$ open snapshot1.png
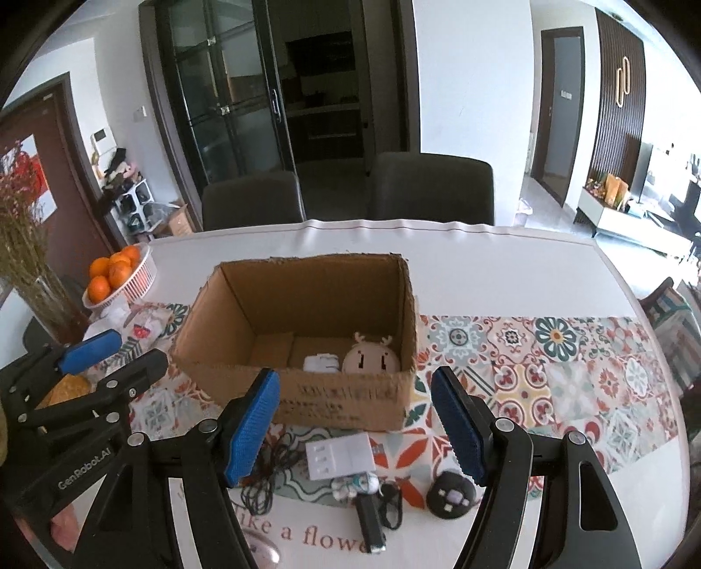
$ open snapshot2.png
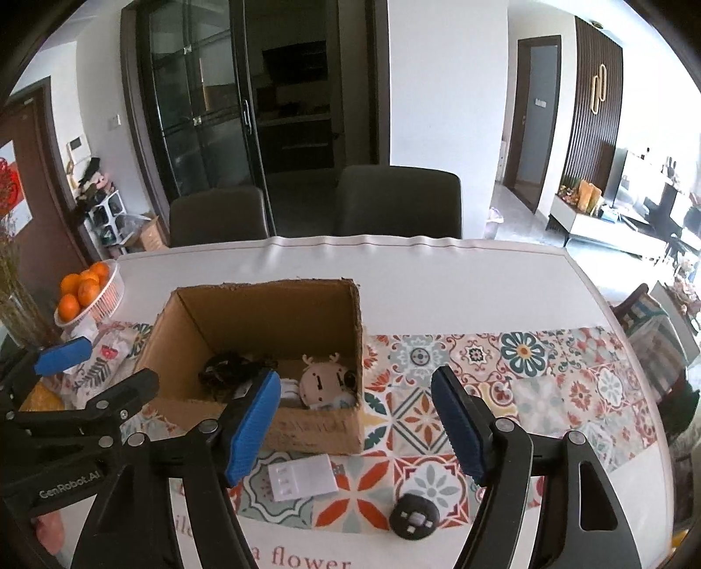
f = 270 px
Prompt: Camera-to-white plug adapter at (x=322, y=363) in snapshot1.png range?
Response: The white plug adapter at (x=322, y=363) in snapshot1.png sits 324 mm from the camera.

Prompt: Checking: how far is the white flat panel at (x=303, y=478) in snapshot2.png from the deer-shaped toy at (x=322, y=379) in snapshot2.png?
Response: The actual distance between the white flat panel at (x=303, y=478) in snapshot2.png and the deer-shaped toy at (x=322, y=379) in snapshot2.png is close to 124 mm.

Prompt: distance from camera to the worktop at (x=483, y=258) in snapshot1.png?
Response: The worktop at (x=483, y=258) in snapshot1.png appears at a camera distance of 510 mm.

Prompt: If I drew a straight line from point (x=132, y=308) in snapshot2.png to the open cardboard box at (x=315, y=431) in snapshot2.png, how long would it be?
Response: The Euclidean distance from point (x=132, y=308) in snapshot2.png to the open cardboard box at (x=315, y=431) in snapshot2.png measures 581 mm.

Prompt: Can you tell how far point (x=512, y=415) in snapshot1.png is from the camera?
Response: The scene depth at point (x=512, y=415) in snapshot1.png is 289 mm.

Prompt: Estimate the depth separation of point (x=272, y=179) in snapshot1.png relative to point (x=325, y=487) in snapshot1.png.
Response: From the camera, point (x=272, y=179) in snapshot1.png is more distant than point (x=325, y=487) in snapshot1.png by 411 mm.

